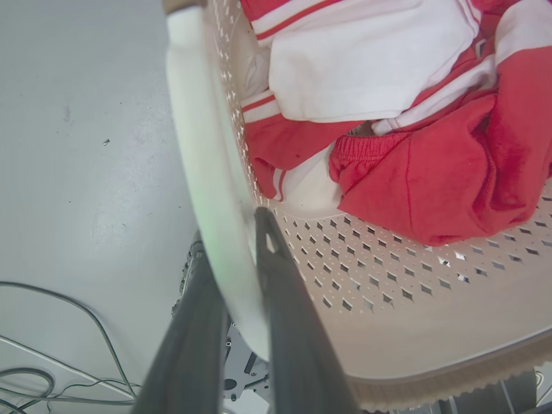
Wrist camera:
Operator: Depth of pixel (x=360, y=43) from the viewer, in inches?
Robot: 8.4 in
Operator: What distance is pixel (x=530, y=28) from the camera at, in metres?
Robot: 0.207 m
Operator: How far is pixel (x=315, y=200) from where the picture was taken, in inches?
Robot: 11.7 in
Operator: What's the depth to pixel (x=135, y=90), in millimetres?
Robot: 343 mm
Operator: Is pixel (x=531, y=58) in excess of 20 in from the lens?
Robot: No
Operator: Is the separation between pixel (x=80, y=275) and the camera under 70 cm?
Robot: Yes
